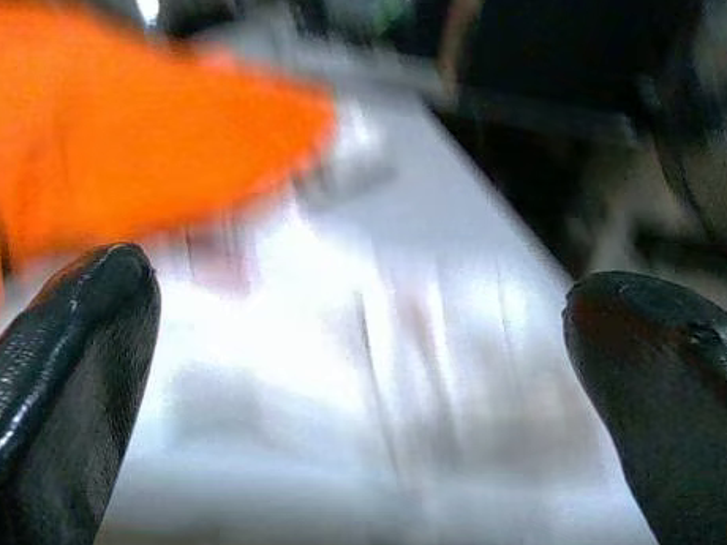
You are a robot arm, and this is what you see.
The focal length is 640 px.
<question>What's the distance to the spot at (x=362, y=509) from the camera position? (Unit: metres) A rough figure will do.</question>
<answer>0.19 metres</answer>
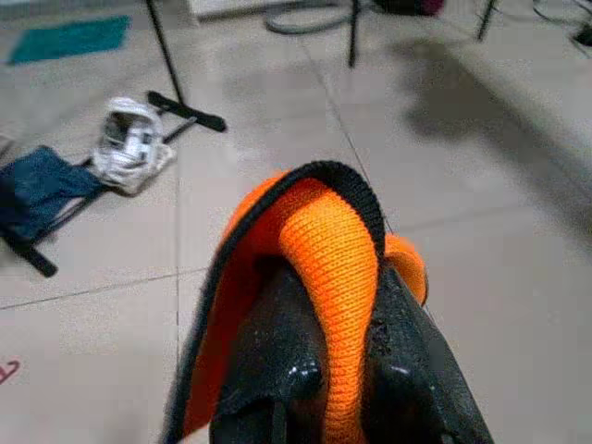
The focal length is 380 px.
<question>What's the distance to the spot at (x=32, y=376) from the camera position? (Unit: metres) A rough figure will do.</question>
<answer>0.79 metres</answer>
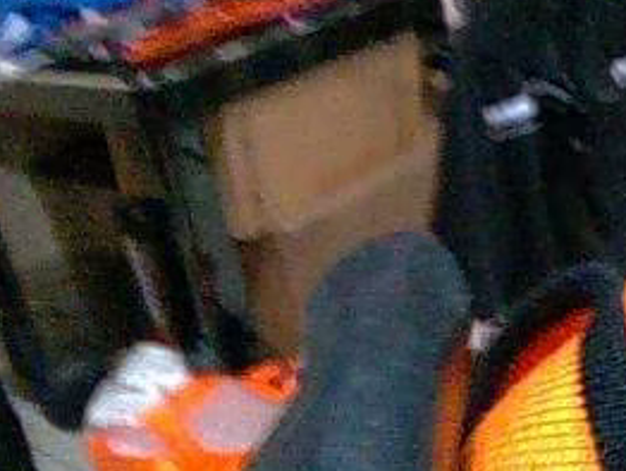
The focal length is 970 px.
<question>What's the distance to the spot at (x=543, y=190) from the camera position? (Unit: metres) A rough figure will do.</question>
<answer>0.96 metres</answer>
